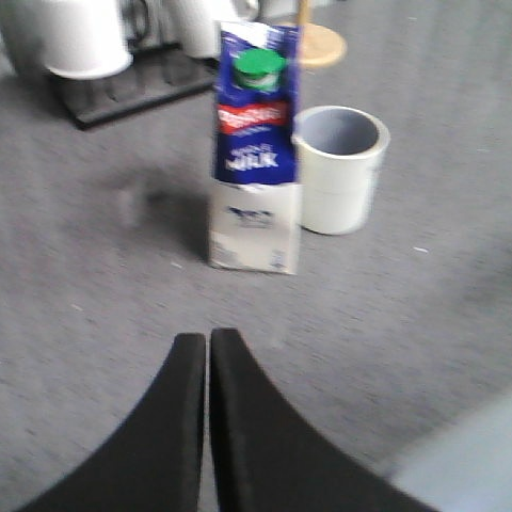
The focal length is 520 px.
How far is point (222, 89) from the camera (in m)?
0.37
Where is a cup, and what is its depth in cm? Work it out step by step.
Position in the image: (340, 141)
Edge pixels: (341, 107), (341, 234)
Size in the image = 234 − 107 = 127 px
Real size ≈ 12.1 cm
Distance = focal length × real size / size in the image = 520 × 12.1 / 127 = 49.5 cm
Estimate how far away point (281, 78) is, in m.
0.36
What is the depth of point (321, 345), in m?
0.42
